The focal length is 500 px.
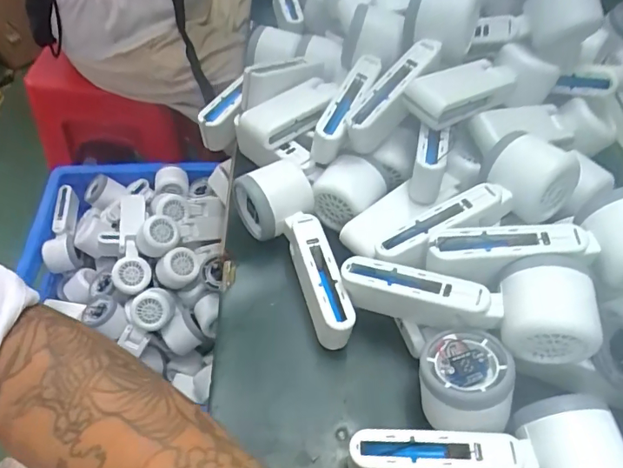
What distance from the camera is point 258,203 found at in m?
0.41

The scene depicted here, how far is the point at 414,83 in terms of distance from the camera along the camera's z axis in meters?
0.41

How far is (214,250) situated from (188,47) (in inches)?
14.89

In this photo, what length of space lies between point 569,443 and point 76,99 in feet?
3.39

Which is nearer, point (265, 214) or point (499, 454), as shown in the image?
point (499, 454)

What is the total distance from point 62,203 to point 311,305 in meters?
0.68

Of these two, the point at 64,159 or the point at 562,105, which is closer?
the point at 562,105

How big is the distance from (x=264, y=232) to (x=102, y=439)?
21.5 cm

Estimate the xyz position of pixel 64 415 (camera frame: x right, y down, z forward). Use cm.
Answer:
(-12.8, 9.4, 25.8)

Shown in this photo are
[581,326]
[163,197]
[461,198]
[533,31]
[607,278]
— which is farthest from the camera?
[163,197]

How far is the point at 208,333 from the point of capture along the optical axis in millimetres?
769

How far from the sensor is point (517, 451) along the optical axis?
0.30 meters

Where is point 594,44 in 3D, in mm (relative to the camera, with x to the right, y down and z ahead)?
(311, -208, 554)

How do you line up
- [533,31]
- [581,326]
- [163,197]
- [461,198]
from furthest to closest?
[163,197] > [533,31] > [461,198] > [581,326]

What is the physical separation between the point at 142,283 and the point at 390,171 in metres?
0.48

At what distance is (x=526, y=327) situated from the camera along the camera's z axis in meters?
0.31

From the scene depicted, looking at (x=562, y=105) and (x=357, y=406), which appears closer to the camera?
(x=357, y=406)

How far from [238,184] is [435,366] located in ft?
0.69

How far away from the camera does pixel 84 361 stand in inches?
10.82

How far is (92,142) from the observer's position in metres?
1.20

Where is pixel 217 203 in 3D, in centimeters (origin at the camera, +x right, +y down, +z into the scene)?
(-16.3, -5.2, 86.7)

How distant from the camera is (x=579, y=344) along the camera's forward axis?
1.015ft

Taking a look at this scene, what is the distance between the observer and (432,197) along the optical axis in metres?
0.41
